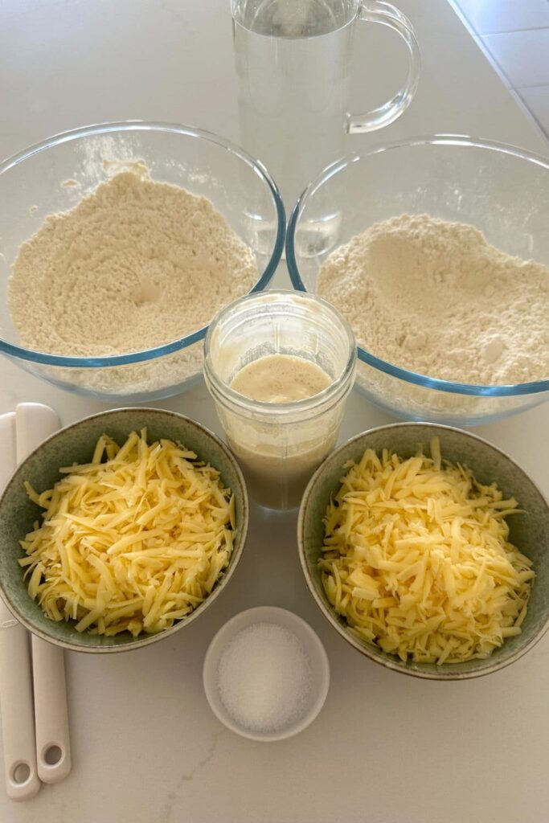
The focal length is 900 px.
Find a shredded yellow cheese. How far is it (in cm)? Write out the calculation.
Location: (424, 558)
Edges: (345, 467), (500, 644)
Size in the image = √((500 - 345)² + (644 - 467)²) = 235 px
Real size ≈ 12.8 cm
Distance = focal length · real size / size in the image = 900 · 12.8 / 235 = 49.0 cm
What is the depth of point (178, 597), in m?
0.478
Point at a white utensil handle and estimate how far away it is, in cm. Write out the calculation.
Location: (42, 650)
Edges: (32, 403), (55, 782)
Size in the image = √((55 - 32)² + (782 - 403)²) = 380 px
Real size ≈ 21.4 cm
Distance = focal length · real size / size in the image = 900 · 21.4 / 380 = 50.7 cm
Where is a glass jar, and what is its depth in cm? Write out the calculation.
Location: (288, 423)
Edges: (280, 290), (280, 508)
Size in the image = 508 - 290 = 218 px
Real size ≈ 12.3 cm
Distance = focal length · real size / size in the image = 900 · 12.3 / 218 = 50.8 cm
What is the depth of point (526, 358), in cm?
56.7
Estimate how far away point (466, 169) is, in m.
0.676
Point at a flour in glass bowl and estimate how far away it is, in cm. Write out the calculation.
Location: (129, 278)
Edges: (13, 320), (240, 239)
Size in the image = √((240 - 13)² + (320 - 239)²) = 241 px
Real size ≈ 16.8 cm
Distance = focal length · real size / size in the image = 900 · 16.8 / 241 = 62.7 cm
